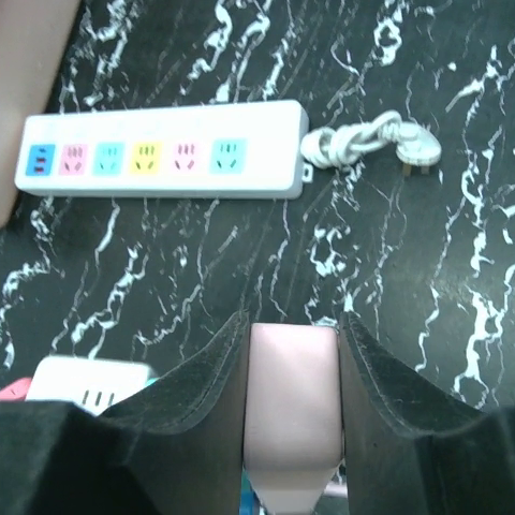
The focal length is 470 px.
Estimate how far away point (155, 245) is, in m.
0.443
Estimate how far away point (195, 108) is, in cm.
41.7
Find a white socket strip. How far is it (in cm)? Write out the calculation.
Location: (199, 150)
Edge pixels: (162, 108), (162, 196)
Size in pixels = 196 - 108 = 88 px
Actual size ≈ 8.2 cm
Distance = focal length · actual size / size in pixels = 470 · 8.2 / 88 = 43.8 cm
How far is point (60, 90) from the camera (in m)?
0.513
